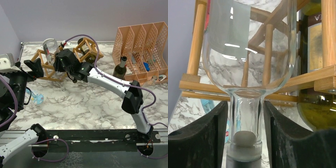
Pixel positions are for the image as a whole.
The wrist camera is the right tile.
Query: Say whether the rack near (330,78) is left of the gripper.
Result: no
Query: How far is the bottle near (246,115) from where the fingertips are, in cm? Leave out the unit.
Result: 2.2
